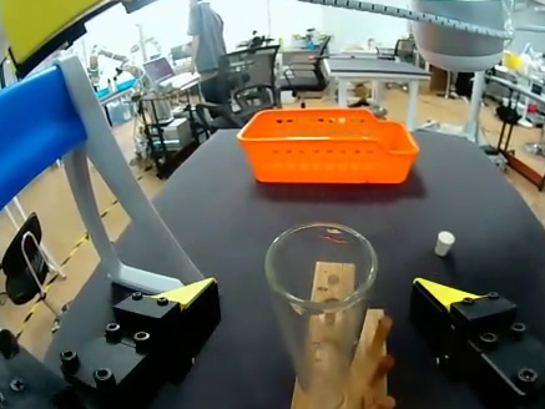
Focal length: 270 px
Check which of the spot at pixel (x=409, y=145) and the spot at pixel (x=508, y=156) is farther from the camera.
spot at pixel (x=508, y=156)
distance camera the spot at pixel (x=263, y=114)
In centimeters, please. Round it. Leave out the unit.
51
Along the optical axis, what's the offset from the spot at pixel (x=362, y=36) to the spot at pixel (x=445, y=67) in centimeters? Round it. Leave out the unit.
-379
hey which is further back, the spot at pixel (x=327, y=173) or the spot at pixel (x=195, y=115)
spot at pixel (x=195, y=115)
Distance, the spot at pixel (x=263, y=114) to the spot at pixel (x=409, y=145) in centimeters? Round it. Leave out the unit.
29
